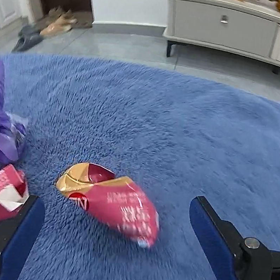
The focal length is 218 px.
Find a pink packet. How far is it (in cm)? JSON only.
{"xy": [117, 203], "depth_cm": 12.5}
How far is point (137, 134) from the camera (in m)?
0.202
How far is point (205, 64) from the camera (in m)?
1.164
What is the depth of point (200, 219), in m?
0.093
